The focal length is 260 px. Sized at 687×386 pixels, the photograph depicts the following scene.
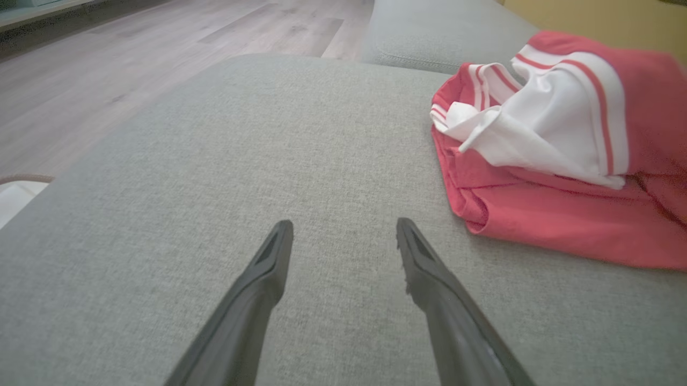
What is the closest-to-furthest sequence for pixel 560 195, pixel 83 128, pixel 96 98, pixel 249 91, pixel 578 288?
pixel 578 288 → pixel 560 195 → pixel 249 91 → pixel 83 128 → pixel 96 98

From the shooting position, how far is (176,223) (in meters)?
0.172

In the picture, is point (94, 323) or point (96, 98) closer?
point (94, 323)

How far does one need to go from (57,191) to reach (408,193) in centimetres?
27.4

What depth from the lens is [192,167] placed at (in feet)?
0.675

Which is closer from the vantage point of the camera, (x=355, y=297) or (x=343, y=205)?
(x=355, y=297)

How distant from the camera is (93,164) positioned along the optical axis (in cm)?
21.5

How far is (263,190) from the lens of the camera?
0.191 m

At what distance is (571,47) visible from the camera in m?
0.166

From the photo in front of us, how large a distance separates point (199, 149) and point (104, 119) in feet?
3.260

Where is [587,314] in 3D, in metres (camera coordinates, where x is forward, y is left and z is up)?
(0.144, -0.142, -0.064)

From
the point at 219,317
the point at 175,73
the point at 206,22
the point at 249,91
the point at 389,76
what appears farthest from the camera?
the point at 206,22

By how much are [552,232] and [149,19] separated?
247.6 cm

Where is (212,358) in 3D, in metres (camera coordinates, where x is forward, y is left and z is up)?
(0.055, 0.028, -0.033)

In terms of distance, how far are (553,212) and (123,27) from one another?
235.3 centimetres

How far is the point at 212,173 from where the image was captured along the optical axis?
201 millimetres

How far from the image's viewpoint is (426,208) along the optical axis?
0.185m

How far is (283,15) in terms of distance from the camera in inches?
78.41

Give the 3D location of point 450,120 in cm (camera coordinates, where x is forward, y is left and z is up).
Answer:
(21.3, -8.8, 6.8)

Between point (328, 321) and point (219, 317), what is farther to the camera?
point (328, 321)

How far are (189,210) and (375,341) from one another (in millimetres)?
146

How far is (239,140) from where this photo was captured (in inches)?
9.00

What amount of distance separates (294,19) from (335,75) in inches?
81.49
